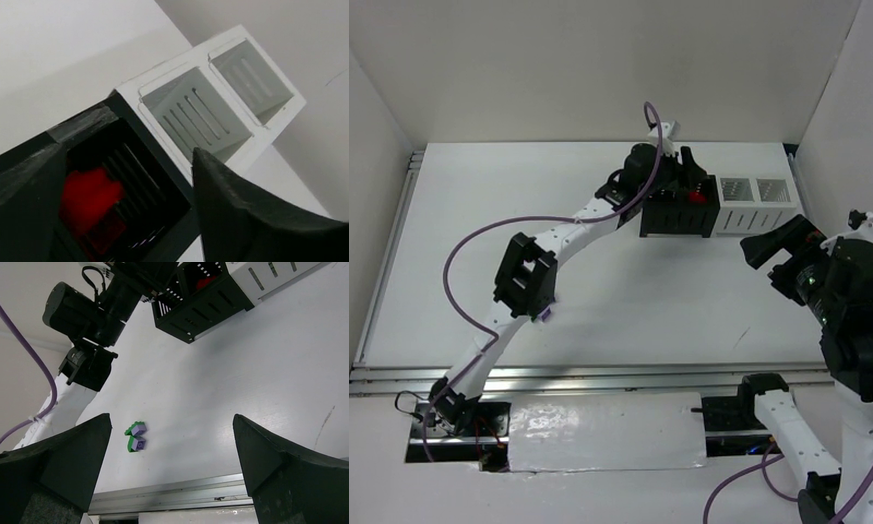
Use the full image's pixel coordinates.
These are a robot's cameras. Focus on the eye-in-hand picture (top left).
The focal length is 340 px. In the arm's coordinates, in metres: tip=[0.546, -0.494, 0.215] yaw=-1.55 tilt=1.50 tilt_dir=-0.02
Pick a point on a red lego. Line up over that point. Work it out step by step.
Red lego: pixel (90, 198)
Going straight down, the gripper lands at: (30, 250)
Gap right in the image ≈ 0.025 m
Gap up in the image ≈ 0.024 m
Image right, in the arm's axes = (cos(yaw), sin(yaw)) = (cos(-1.55), sin(-1.55)) = (0.021, -1.000)
Image up, in the arm's axes = (-sin(yaw), cos(yaw)) = (1.000, 0.021)
Move = gap right * image right + gap up * image up = 0.025 * (0.021, -1.000) + 0.024 * (1.000, 0.021) = (0.025, -0.024) m
New position = tip + move = (0.546, -0.494) + (0.025, -0.024) = (0.571, -0.518) m
Length of the move = sqrt(0.025^2 + (-0.024)^2) = 0.035 m
Already lined up (within 0.02 m)? 0.035 >= 0.02, so no
